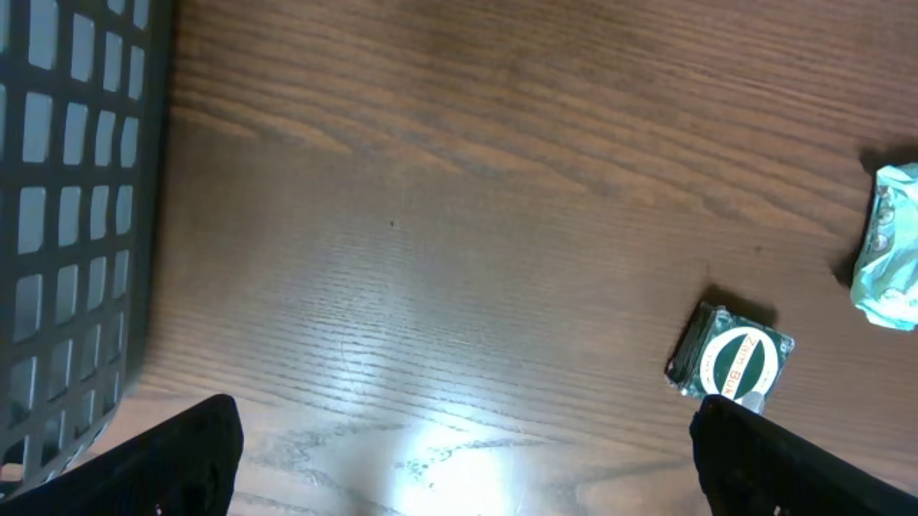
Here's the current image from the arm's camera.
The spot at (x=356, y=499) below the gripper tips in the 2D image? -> Yes.
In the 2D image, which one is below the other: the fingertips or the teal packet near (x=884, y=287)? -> In the 2D image, the fingertips are below the teal packet near (x=884, y=287).
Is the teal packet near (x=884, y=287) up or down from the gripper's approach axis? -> It's down.
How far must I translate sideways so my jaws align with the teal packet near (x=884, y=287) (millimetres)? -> About 293 mm to the right.
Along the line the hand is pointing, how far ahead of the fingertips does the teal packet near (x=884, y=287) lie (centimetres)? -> 21 cm in the pointing direction.
